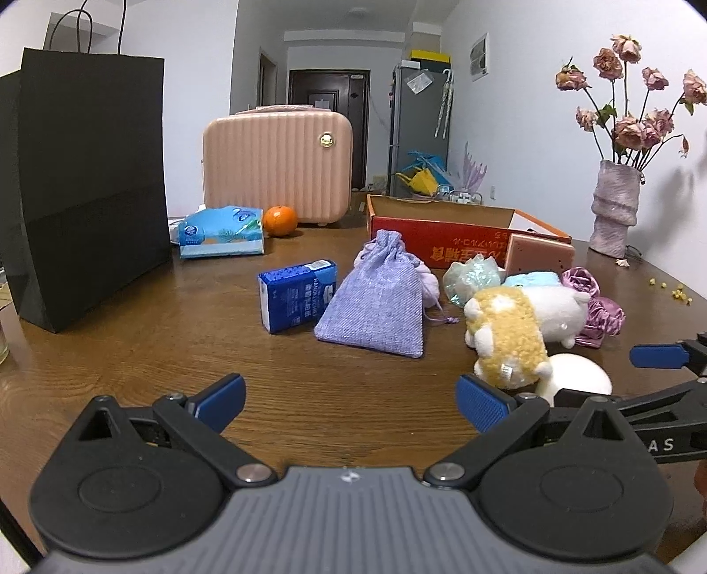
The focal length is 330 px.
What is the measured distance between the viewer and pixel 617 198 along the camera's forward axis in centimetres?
58.6

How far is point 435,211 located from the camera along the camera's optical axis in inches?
25.69

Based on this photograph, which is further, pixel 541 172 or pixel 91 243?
pixel 541 172

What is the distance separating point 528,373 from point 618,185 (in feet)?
2.354

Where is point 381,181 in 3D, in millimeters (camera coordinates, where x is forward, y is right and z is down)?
(4622, 424, -1665)

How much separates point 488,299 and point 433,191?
2.573 meters

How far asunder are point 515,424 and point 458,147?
9.841ft

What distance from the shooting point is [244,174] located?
604mm

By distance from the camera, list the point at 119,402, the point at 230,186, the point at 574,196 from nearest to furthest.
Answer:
1. the point at 119,402
2. the point at 230,186
3. the point at 574,196

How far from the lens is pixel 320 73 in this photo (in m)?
4.051

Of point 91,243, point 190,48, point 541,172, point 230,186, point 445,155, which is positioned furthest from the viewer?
point 445,155

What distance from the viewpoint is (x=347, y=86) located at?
4.152 m

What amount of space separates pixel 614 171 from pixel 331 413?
837 millimetres

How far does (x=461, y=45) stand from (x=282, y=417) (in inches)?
128.35

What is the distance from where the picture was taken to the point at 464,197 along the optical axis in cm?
204.3

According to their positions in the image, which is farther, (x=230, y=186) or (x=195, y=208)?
(x=195, y=208)

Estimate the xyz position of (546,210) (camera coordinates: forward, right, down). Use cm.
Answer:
(131.0, 90.5, -39.7)

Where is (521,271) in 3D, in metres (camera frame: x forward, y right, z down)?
(0.416, 0.235, -0.033)

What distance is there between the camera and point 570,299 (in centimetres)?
24.1

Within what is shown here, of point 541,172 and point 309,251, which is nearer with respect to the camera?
point 309,251

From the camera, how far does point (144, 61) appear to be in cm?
30.6

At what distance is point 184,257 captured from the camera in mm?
464

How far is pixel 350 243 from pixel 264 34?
3737 millimetres
